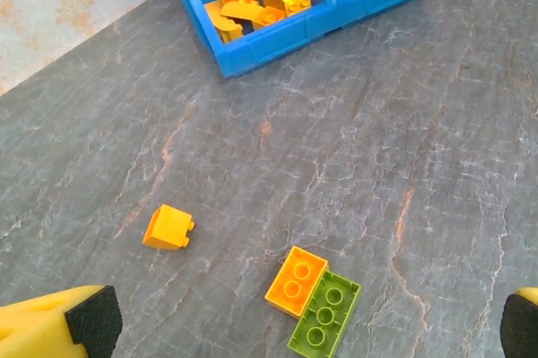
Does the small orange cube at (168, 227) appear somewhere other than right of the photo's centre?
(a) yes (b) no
a
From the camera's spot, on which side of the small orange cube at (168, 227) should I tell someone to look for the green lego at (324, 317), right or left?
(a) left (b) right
b
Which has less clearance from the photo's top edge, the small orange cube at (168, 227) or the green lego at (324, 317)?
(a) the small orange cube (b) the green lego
a
